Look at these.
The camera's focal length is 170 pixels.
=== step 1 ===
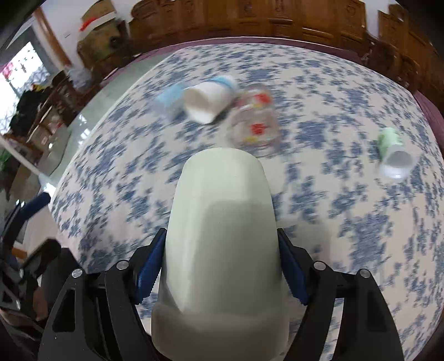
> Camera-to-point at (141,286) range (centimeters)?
6.7
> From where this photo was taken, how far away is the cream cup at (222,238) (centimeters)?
8.4
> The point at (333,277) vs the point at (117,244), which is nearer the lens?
point at (333,277)
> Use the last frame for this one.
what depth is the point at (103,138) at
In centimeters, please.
34.3
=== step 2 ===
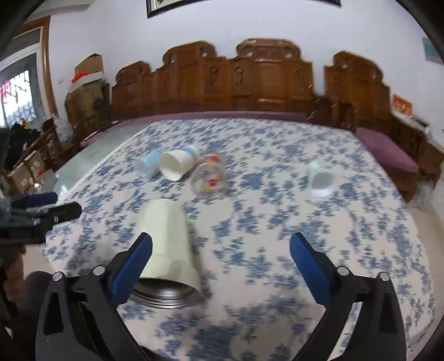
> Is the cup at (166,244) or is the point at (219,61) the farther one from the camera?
point at (219,61)
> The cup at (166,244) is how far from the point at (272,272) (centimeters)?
14.3
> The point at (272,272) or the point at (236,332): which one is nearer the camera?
point at (236,332)
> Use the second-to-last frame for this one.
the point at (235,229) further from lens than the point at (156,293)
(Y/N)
N
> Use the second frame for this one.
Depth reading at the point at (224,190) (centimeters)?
34.6
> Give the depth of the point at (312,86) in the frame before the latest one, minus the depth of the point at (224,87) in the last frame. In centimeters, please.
-97.6
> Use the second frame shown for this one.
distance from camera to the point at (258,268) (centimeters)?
21.1
